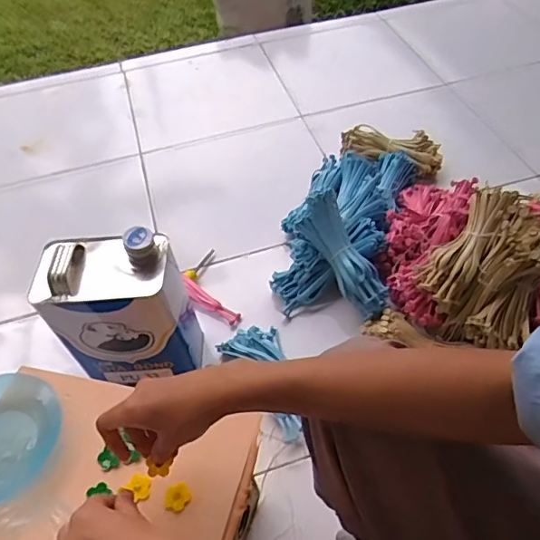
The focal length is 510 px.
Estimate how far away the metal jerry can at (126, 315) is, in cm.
72.3
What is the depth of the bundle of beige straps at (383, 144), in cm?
109.5
